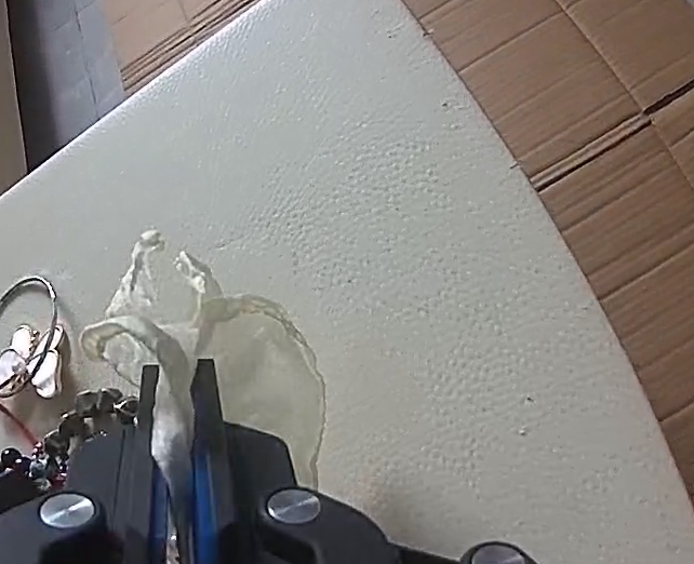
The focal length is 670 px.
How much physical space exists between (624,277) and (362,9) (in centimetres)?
45.6

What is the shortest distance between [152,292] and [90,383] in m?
0.11

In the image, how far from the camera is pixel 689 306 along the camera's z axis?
1.819 feet

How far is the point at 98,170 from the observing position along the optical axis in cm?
24.8

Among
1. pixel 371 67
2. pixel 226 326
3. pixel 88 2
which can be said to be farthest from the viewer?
pixel 88 2

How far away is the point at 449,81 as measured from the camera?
0.20 m

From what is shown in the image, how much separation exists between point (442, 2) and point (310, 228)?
630 mm

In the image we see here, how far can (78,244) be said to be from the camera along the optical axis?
241 mm

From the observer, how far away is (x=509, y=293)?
0.575ft

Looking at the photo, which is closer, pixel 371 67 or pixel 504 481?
pixel 504 481

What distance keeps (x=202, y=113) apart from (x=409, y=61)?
0.08 meters

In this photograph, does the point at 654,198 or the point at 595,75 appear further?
the point at 595,75

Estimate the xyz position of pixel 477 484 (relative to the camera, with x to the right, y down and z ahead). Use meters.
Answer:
(0.036, 0.052, 0.165)

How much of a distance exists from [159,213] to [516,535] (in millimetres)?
160

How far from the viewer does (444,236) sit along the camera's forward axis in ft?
0.61

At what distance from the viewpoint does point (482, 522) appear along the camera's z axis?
16.2cm

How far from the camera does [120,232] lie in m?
0.23

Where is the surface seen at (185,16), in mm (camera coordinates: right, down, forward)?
(-225, -388, 896)

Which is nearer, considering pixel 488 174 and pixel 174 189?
pixel 488 174

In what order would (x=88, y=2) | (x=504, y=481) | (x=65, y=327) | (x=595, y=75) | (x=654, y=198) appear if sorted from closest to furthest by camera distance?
1. (x=504, y=481)
2. (x=65, y=327)
3. (x=654, y=198)
4. (x=595, y=75)
5. (x=88, y=2)

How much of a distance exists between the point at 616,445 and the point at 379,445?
0.06 m

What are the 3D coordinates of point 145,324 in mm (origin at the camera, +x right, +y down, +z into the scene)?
(-36, 8, 117)

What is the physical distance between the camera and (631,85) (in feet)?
2.05
